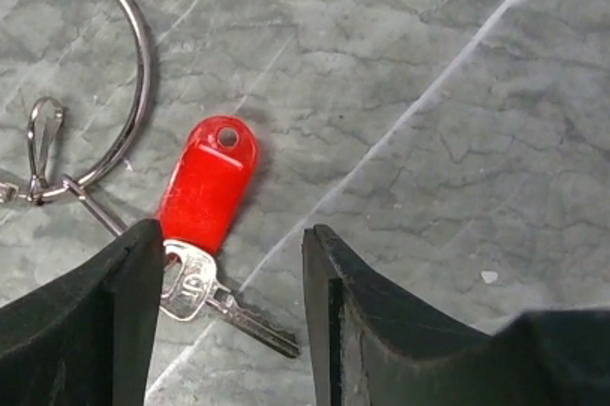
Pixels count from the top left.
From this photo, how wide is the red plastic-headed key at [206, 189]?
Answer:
Close to 23 mm.
